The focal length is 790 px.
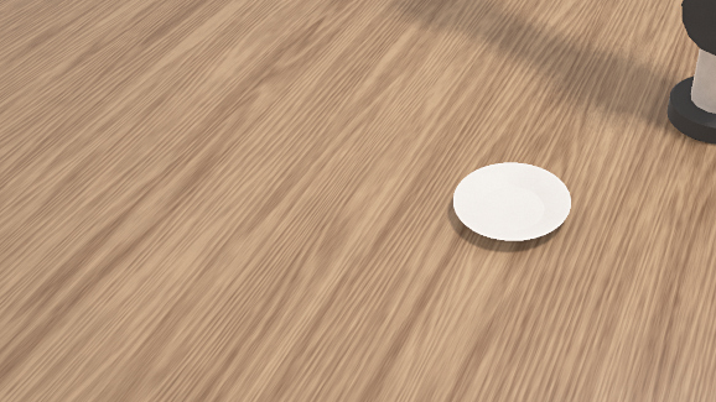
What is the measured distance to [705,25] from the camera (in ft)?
3.330

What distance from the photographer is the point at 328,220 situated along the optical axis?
106.7cm

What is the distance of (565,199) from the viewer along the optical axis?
102.1 cm

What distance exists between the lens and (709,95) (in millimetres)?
1084

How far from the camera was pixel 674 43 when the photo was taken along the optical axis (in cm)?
130.1

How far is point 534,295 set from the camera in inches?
36.62

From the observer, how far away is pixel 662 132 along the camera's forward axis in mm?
1129
